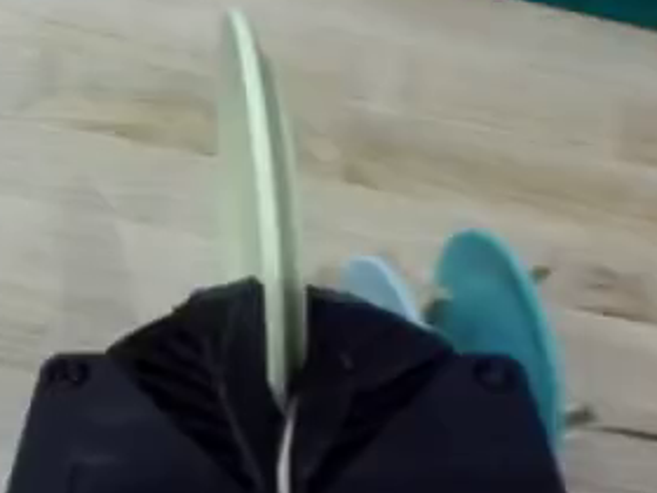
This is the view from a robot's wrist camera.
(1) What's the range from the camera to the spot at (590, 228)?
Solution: The camera is 18.8 inches from the spot at (590, 228).
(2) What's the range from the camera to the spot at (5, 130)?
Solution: The camera is 18.4 inches from the spot at (5, 130).
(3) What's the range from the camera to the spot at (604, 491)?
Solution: The camera is 17.0 inches from the spot at (604, 491).
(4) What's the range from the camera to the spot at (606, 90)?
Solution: The camera is 19.9 inches from the spot at (606, 90).
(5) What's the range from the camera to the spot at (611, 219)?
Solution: The camera is 18.9 inches from the spot at (611, 219).
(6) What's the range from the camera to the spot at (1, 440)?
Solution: The camera is 16.4 inches from the spot at (1, 440).
